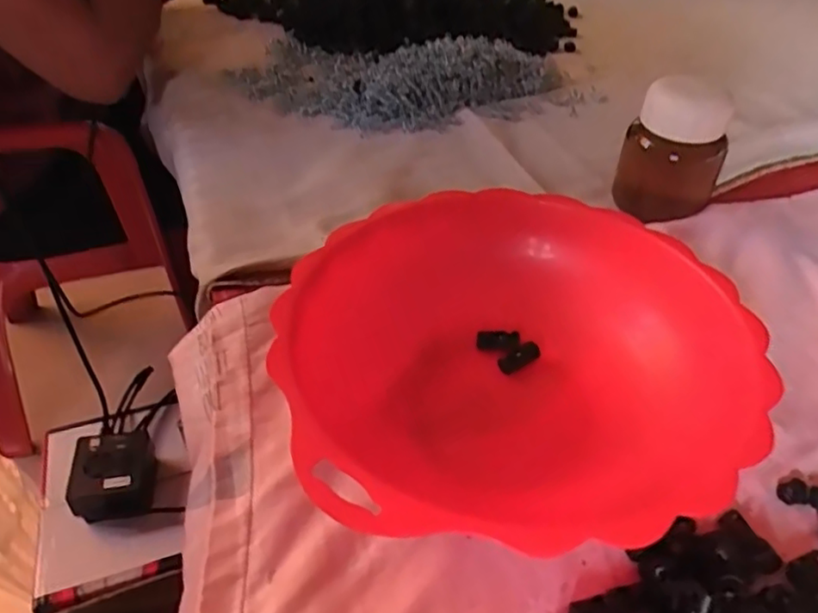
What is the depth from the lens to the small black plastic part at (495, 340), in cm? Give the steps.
Opposite edges: (476, 340), (520, 340)
Physical span parallel to the image plane: about 2.9 cm
Span in the image = 520 - 476 = 44 px
Focal length: about 630 px
Depth = focal length * physical span / span in the image = 630 * 2.9 / 44 = 41.5 cm
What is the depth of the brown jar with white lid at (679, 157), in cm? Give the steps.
Opposite edges: (699, 77), (644, 222)
Physical span parallel to the image plane: about 12.3 cm
Span in the image = sqrt((699 - 644)^2 + (222 - 77)^2) = 155 px
Depth = focal length * physical span / span in the image = 630 * 12.3 / 155 = 50.0 cm
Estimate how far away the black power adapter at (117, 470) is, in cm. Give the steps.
Opposite edges: (111, 433), (111, 519)
Physical span parallel to the image plane: about 9.1 cm
Span in the image = 519 - 433 = 86 px
Depth = focal length * physical span / span in the image = 630 * 9.1 / 86 = 66.7 cm
